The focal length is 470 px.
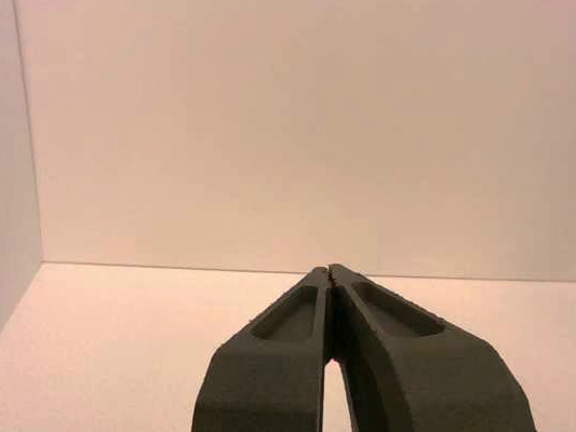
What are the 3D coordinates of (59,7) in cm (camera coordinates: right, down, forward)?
(-27.7, -25.5, 56.3)

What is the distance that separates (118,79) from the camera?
60.8cm

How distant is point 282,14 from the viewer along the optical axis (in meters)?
0.581

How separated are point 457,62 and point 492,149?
0.494 ft

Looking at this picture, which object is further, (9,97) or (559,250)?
(559,250)

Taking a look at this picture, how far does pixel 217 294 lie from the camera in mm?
712

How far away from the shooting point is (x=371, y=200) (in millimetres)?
723

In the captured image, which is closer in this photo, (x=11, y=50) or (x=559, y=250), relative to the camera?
(x=11, y=50)

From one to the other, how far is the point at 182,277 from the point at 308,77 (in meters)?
0.361

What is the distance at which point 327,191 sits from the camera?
71.1cm

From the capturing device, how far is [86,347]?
1.983 feet

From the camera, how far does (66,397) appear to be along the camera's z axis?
54.1 centimetres

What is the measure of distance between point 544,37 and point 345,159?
12.38 inches

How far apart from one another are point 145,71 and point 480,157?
1.625ft

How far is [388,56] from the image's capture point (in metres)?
0.614

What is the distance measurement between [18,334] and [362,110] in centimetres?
54.5

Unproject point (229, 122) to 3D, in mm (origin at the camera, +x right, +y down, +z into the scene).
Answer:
(-80, -130, 646)

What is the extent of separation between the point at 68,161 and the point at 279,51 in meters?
0.332

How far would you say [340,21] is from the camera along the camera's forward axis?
588 mm

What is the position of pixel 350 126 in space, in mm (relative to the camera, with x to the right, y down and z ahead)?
(90, -127, 660)
